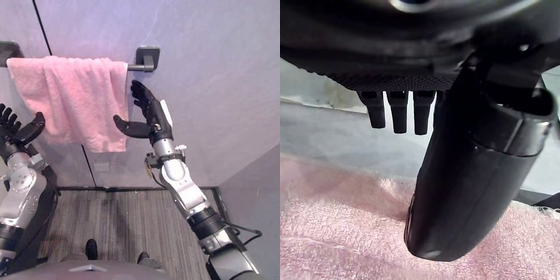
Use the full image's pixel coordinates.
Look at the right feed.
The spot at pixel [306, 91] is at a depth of 11 inches.
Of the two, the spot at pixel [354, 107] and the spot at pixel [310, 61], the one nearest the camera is the spot at pixel [310, 61].
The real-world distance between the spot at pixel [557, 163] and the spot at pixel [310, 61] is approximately 13 inches.
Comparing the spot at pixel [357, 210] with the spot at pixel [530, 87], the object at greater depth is the spot at pixel [357, 210].
